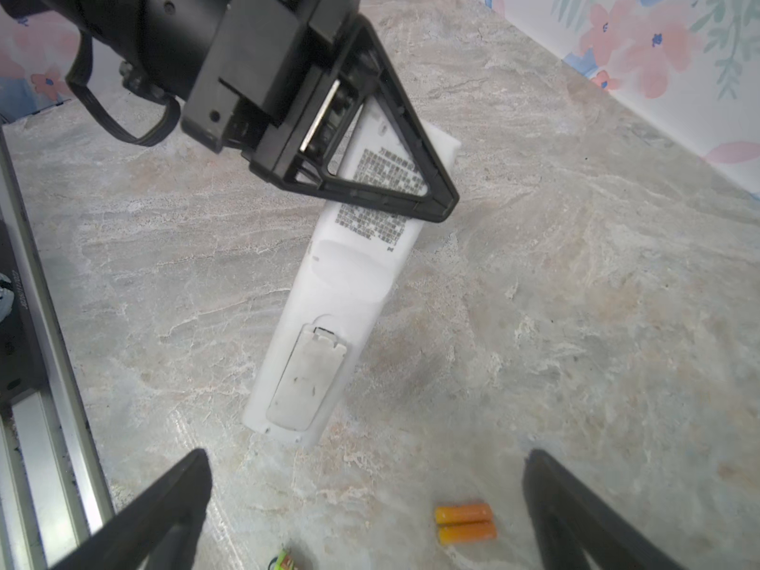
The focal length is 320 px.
**Suppose a gust pushed the remote near x=331, y=305 rightward in the camera's view. Would that bring it nearer to the batteries near x=464, y=523 side to side?**
yes

**To widen the gap between the remote near x=331, y=305 and the batteries near x=464, y=523 by moving only the remote near x=331, y=305, should it be shoved right or left in the image?**
left

